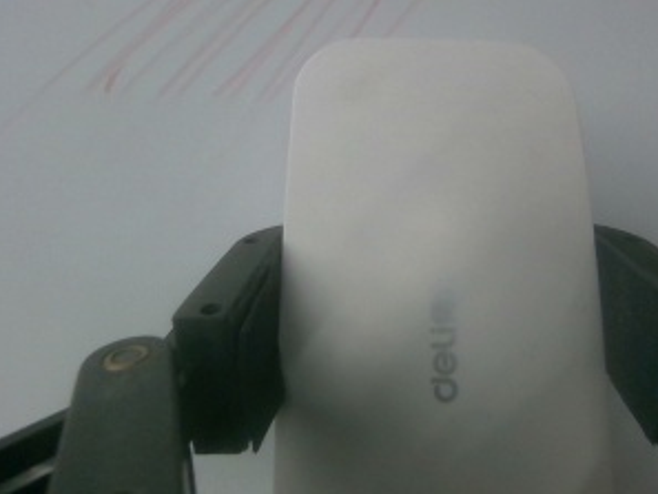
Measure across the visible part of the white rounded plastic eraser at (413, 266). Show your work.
True span: about 5.9 cm
Endpoints: (284, 266), (594, 266)
Span in pixels = 594 - 284 = 310 px
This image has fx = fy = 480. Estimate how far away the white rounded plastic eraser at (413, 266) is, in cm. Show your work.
Distance = focal length * true span / span in pixels = 480 * 5.9 / 310 = 9.1 cm
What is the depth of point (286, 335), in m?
0.088
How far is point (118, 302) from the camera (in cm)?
11.8
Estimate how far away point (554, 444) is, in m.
0.085
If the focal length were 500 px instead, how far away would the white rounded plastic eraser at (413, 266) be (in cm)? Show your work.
Distance = focal length * true span / span in pixels = 500 * 5.9 / 310 = 9.5 cm
